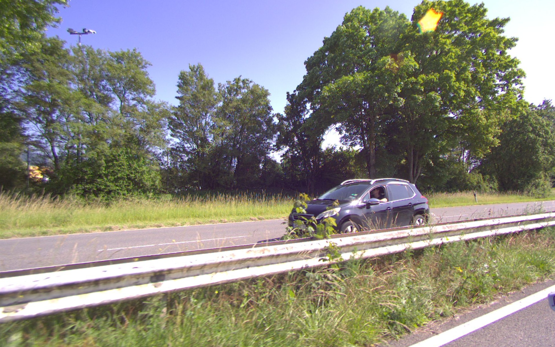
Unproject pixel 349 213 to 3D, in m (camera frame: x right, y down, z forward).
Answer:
(1.82, 0.97, 7.48)

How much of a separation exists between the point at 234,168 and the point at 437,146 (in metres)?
19.6

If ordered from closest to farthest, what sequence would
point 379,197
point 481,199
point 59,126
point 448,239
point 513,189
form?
point 448,239 → point 379,197 → point 59,126 → point 481,199 → point 513,189

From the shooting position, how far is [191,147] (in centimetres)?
2827

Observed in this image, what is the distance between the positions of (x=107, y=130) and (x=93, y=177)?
3.89 metres

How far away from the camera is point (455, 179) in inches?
1892

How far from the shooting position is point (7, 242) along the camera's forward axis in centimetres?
812

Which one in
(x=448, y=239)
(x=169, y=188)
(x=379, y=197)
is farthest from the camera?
(x=169, y=188)

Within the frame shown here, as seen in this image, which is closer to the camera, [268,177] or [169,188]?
[169,188]

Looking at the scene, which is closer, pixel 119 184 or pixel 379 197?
pixel 379 197

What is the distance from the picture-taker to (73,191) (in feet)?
67.7

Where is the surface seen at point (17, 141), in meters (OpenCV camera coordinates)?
(-18.05, -2.13, 20.48)

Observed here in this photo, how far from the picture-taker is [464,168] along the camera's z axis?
53.6 m

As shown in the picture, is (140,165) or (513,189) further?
(513,189)

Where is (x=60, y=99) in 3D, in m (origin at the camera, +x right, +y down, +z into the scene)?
(-13.71, -4.48, 18.65)

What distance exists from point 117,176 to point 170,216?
11.0m

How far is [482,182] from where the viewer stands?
50410 mm

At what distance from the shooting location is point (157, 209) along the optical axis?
43.7ft

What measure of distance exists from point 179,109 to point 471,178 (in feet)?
164

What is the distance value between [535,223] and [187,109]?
2377 centimetres

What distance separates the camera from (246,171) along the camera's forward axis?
91.5ft

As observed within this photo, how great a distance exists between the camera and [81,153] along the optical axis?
22.2 m

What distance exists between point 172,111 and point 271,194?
12.2 meters
